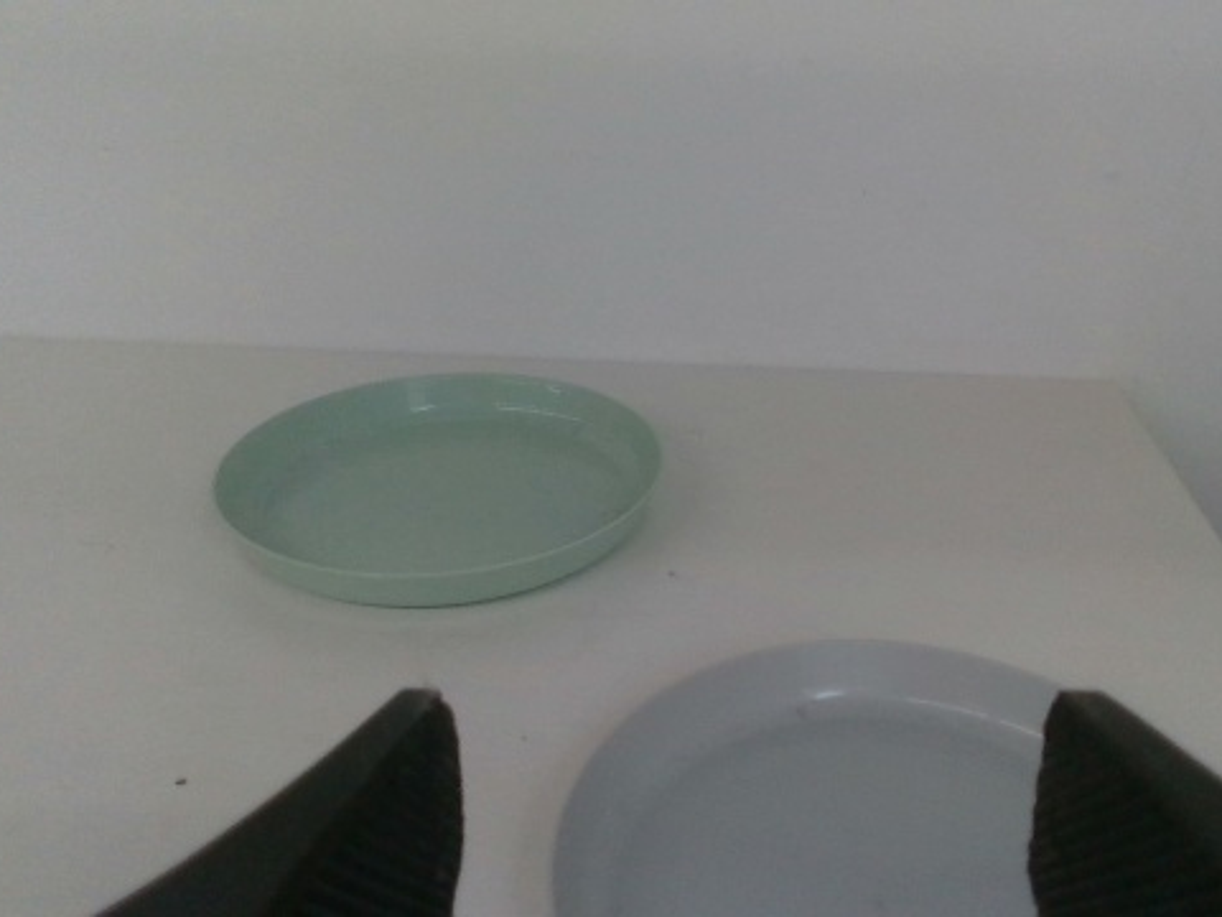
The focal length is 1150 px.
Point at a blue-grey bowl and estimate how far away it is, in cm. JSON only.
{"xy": [836, 780], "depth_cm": 35.1}
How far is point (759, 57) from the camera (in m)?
0.56
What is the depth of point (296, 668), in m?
0.40
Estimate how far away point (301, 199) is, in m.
0.61
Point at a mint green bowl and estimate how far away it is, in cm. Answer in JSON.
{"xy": [444, 485], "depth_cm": 51.4}
